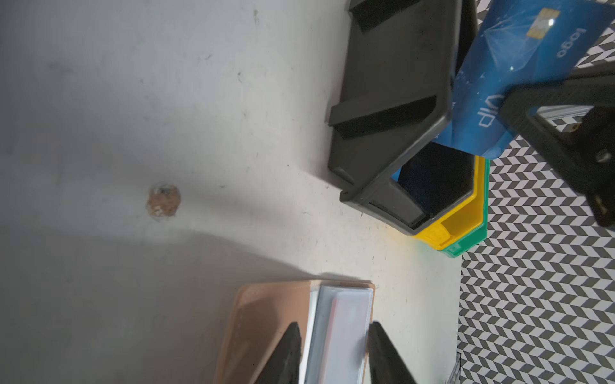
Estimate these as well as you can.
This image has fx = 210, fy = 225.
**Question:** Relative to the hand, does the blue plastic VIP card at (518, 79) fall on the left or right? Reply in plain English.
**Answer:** Right, judging by the image.

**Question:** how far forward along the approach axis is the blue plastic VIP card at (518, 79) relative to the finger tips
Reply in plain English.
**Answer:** Something like 9 cm.

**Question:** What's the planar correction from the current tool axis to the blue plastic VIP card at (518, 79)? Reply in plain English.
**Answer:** Move 12 cm to the right and 9 cm up.

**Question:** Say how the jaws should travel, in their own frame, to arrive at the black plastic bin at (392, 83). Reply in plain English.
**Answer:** Using the gripper's own axes, the move from the fingertips to the black plastic bin at (392, 83) is 4 cm to the right, 9 cm up and 9 cm forward.

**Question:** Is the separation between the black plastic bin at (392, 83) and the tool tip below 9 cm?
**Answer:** No

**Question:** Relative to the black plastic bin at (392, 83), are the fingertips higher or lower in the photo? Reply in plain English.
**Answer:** In the photo, the fingertips appear lower than the black plastic bin at (392, 83).

